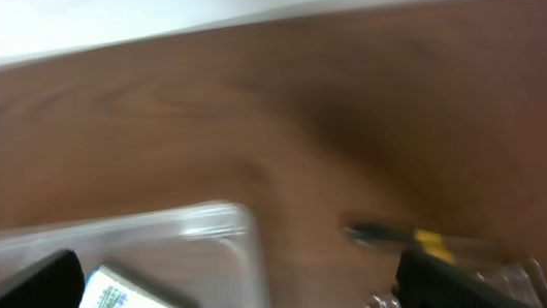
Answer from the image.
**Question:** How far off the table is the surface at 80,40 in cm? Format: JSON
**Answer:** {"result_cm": 2.3}

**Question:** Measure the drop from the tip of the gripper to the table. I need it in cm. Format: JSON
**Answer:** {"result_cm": 29.2}

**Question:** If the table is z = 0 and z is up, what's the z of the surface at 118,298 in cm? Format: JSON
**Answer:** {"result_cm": 3.7}

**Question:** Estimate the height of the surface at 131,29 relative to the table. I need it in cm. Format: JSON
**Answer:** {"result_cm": 2.4}

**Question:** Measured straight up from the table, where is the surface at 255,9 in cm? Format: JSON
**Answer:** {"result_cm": 2.2}

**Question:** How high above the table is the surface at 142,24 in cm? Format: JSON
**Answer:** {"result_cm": 3.0}

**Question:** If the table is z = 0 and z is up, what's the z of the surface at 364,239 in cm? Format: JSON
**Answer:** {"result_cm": 0.0}

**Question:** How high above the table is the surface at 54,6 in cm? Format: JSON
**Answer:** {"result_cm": 9.2}

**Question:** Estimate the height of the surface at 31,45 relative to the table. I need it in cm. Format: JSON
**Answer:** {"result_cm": 3.0}

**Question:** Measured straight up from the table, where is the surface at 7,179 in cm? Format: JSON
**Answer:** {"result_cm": 0.0}

